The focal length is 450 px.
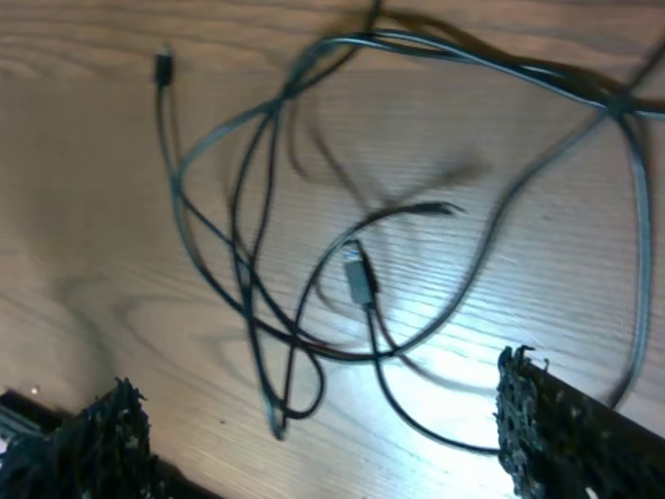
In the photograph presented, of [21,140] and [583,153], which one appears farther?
[21,140]

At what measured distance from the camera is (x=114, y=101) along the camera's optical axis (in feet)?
1.166

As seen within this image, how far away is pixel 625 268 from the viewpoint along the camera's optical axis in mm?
238

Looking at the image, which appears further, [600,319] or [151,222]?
[151,222]

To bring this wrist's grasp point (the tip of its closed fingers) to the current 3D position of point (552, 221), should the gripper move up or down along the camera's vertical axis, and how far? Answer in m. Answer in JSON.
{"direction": "up", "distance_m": 0.050}

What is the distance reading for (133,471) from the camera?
0.087m

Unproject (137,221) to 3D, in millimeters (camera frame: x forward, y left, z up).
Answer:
(378, 168, 25)

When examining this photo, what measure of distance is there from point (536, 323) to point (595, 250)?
0.168 feet

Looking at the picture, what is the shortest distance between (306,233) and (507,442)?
23.0 cm

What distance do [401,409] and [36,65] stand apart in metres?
0.424

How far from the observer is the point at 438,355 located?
11.53 inches

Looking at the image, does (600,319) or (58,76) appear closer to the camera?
(600,319)

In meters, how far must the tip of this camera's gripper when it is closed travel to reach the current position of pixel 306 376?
0.256

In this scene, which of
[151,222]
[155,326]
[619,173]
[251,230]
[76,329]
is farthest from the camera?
[76,329]

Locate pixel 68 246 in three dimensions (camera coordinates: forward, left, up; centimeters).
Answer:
(42.9, 26.2, 0.4)

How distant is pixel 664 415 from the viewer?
24.7 cm

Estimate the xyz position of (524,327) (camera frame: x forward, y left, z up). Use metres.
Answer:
(0.266, -0.110, -0.045)

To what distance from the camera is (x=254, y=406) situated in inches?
14.76

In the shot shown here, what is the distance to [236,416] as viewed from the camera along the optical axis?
0.387 m

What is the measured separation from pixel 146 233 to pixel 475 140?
274 millimetres

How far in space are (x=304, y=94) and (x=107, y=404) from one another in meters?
0.244

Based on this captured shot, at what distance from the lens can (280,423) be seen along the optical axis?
1.202ft

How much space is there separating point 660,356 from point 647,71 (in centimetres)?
14.2

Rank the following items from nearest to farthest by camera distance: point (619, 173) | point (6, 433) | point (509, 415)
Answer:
point (509, 415)
point (619, 173)
point (6, 433)

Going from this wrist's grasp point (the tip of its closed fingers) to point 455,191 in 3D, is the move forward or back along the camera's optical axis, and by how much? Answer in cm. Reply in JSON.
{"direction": "forward", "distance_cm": 16.8}

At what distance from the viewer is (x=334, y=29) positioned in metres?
0.268

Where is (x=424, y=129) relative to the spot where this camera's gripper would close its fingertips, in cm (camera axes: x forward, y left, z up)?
(16.6, -5.9, 10.3)
